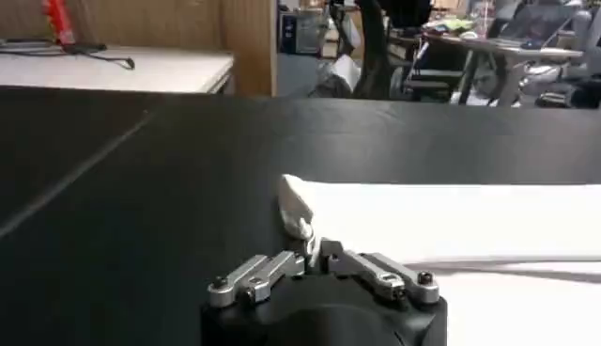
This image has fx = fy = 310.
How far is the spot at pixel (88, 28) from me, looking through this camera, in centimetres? 119.5 centimetres.
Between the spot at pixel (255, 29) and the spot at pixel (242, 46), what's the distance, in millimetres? approx 107 millimetres
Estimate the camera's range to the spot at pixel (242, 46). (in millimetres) The depth is 1099 millimetres.
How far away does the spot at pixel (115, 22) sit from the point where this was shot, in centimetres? 119.4 centimetres from the camera.
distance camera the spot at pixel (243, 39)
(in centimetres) 108.1 centimetres from the camera.
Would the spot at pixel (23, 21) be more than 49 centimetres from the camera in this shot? Yes
